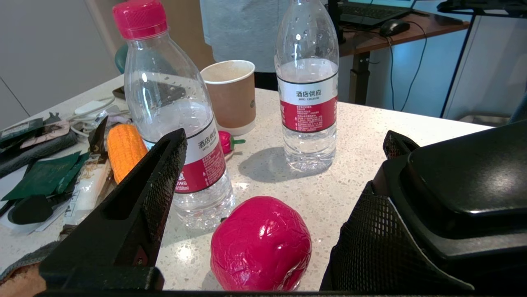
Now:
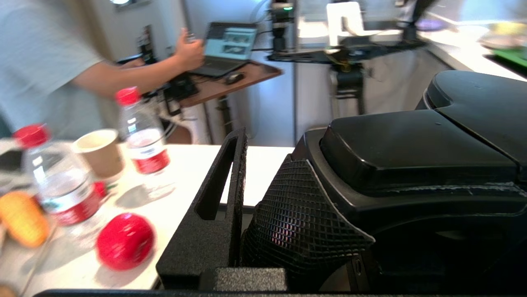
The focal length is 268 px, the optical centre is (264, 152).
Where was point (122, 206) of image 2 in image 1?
[250, 173]
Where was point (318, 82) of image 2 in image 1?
[504, 50]
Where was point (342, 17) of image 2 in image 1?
out of view
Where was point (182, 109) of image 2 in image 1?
hidden
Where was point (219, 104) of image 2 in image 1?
[356, 65]
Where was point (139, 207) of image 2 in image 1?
[274, 182]
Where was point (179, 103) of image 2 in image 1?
hidden
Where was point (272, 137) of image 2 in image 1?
hidden
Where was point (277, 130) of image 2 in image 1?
[414, 111]
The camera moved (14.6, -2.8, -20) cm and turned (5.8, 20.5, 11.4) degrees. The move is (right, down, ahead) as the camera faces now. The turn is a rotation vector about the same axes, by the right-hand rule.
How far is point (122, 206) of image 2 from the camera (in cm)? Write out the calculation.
Same point in image 1: (250, 173)
Lens distortion: small
Without the rotation = (250, 173) rotated by (-5.8, -20.5, -11.4) degrees = (155, 217)
Disparity in x = 155 − 122 = 33 px
Pixels from centre = 155 − 264 = -109 px
Depth = (focal length × move right − pixels from centre × move ahead) / disparity = (268 × 14.6 − (-109) × (-20)) / 33 = (3912.8 − 2180) / 33 = 1732.8 / 33 = 52.5 cm
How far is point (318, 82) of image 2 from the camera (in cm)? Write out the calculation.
Same point in image 1: (504, 50)
Lens distortion: small
Without the rotation = (504, 50) rotated by (-5.8, -20.5, -11.4) degrees = (349, 69)
Disparity in x = 349 − 318 = 31 px
Pixels from centre = 349 − 264 = 85 px
Depth = (focal length × move right − pixels from centre × move ahead) / disparity = (268 × 14.6 − 85 × (-20)) / 31 = (3912.8 − (-1700)) / 31 = 5612.8 / 31 = 181.1 cm
